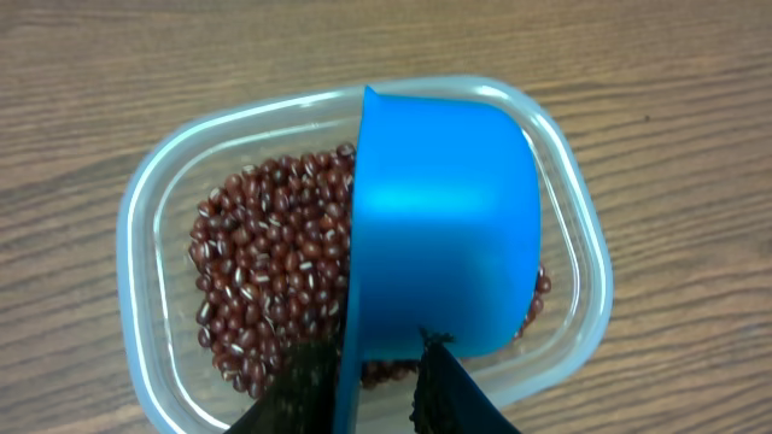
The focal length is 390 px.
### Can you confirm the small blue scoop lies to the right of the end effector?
Yes

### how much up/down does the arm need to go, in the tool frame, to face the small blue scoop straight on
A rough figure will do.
Up 1 inch

